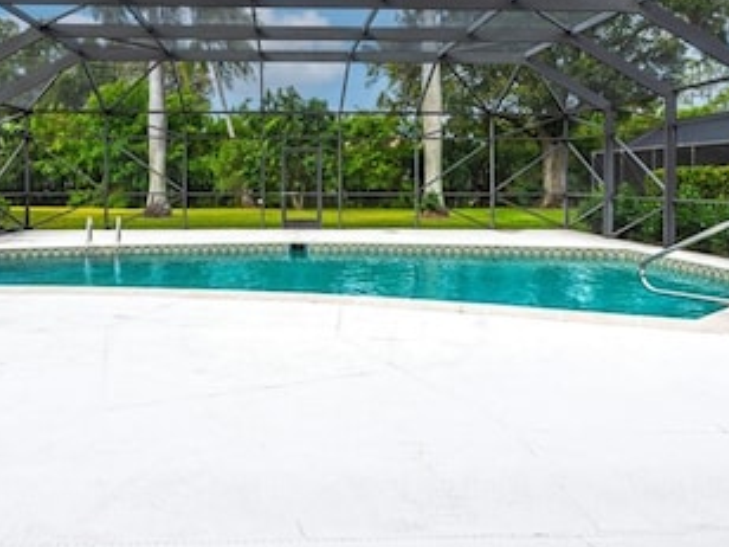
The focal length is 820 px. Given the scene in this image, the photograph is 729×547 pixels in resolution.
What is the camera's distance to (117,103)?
50.9ft

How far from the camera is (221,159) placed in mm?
16603

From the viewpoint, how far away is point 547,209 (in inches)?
669

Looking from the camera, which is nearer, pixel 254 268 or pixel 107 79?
pixel 254 268

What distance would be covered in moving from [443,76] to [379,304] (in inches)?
425

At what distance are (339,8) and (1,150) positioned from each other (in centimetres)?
958

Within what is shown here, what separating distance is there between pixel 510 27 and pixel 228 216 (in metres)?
7.61

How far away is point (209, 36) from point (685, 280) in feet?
22.7

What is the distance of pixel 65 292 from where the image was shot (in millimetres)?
6835

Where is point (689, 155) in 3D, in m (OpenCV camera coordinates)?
(6.45, -2.41, 16.73)

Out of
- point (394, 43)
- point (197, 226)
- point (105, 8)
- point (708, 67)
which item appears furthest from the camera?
point (708, 67)

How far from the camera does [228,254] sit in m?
12.3

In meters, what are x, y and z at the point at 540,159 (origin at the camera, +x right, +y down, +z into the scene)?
(3.46, -2.28, 16.38)

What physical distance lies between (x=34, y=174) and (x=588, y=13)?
41.7 feet

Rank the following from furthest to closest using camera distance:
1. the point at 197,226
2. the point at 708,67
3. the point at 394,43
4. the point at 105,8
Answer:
the point at 708,67
the point at 197,226
the point at 394,43
the point at 105,8

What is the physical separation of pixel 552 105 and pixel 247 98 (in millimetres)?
6074

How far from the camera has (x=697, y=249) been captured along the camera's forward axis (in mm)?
11746

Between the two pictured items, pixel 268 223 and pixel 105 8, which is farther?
pixel 268 223

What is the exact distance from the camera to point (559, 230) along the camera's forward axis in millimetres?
15721

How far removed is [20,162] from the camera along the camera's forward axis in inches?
646

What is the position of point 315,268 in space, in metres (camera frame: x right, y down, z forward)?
(-0.67, -0.09, 11.21)

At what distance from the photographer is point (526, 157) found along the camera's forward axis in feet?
55.1

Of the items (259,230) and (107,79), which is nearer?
(259,230)
